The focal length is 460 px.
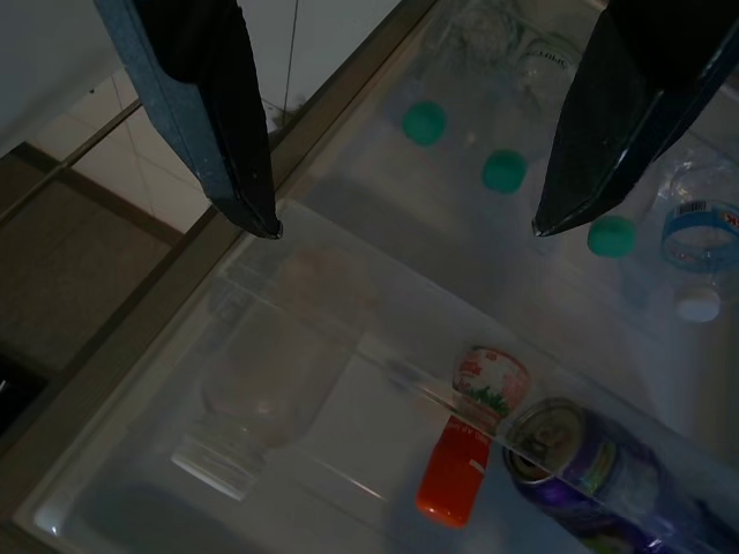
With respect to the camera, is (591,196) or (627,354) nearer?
(591,196)

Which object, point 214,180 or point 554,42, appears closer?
point 214,180

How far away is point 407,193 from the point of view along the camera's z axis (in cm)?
34.7

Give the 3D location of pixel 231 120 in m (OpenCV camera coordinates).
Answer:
(-0.023, -0.027, 0.076)

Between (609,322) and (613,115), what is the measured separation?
0.350 metres

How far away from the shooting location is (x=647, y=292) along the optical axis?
399mm

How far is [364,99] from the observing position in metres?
0.332

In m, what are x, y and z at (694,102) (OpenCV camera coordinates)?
(0.047, -0.027, 0.066)

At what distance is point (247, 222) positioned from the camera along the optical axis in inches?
3.75

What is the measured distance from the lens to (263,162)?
0.310ft

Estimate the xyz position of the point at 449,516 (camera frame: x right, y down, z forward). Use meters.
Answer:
(0.036, 0.107, 0.210)

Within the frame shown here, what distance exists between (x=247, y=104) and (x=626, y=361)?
0.383 m

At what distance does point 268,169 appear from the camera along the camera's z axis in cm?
9.9

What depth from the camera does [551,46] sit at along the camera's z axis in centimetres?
36.7

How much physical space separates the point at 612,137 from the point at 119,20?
0.251 ft

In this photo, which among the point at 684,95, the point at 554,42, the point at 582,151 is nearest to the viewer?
the point at 684,95

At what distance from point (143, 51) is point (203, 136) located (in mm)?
14

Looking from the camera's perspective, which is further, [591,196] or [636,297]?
[636,297]

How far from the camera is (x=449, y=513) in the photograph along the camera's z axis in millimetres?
210

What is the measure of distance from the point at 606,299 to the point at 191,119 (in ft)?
1.293

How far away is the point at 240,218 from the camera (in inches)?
3.66

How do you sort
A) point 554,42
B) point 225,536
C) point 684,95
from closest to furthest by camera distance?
point 684,95, point 225,536, point 554,42
